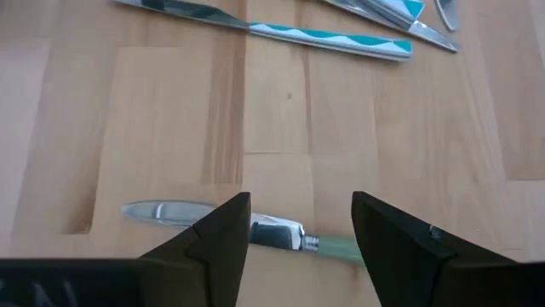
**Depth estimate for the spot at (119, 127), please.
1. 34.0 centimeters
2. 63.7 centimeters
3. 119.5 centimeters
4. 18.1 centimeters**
4

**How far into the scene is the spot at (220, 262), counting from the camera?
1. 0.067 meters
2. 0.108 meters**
1

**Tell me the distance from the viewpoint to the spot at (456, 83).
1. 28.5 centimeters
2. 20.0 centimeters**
2

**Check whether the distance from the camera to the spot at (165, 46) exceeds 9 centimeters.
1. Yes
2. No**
1

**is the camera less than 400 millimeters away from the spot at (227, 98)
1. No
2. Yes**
2

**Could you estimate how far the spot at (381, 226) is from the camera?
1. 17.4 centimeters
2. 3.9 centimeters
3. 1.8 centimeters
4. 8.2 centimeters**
4

